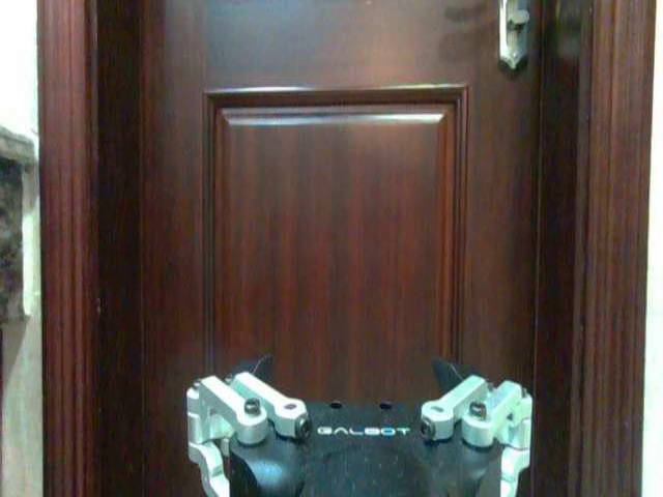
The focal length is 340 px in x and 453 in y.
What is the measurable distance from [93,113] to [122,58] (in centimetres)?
9.6

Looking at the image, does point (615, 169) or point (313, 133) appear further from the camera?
point (313, 133)

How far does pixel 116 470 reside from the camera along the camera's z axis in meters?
0.549

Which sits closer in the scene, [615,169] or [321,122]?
[615,169]

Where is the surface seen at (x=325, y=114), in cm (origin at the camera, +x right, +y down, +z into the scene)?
(-1.9, -17.7, 57.8)

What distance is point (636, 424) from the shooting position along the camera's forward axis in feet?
1.399

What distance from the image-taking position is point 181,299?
1.961ft

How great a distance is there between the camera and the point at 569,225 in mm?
467

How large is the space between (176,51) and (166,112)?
0.083 meters

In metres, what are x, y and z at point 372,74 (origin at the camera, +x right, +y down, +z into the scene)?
(0.060, -0.226, 0.570)

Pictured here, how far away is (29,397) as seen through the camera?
51.6 cm

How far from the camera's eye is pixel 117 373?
54.9cm

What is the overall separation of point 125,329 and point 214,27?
42.2 centimetres

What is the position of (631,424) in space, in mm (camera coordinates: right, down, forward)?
(377, 166, 427)

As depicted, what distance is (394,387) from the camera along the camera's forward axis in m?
0.577

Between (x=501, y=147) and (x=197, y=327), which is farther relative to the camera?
(x=197, y=327)

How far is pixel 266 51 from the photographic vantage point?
583mm

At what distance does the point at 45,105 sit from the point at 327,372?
1.739 feet

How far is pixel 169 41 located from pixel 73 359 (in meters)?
0.423

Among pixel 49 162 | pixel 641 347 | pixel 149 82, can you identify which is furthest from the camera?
pixel 149 82

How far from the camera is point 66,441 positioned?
19.35 inches

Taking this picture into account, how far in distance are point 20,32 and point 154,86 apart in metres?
0.176

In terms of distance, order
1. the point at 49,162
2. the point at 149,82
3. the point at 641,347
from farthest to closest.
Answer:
the point at 149,82 → the point at 49,162 → the point at 641,347
